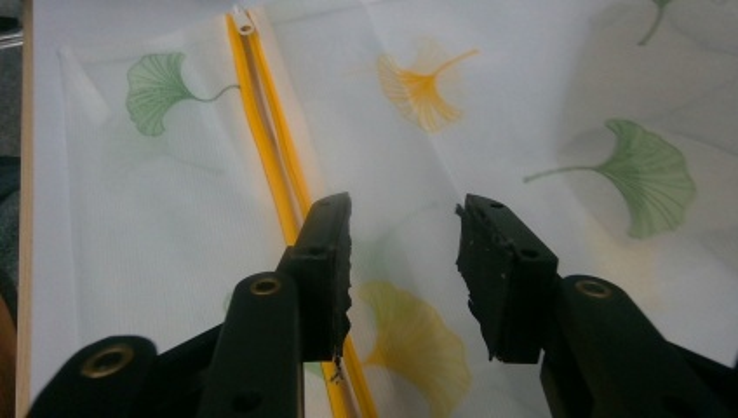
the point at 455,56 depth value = 20.6 cm
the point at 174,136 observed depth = 18.3 cm
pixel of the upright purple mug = no upright purple mug visible
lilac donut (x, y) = no lilac donut in this image
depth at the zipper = 18.1 cm
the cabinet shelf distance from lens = no cabinet shelf visible
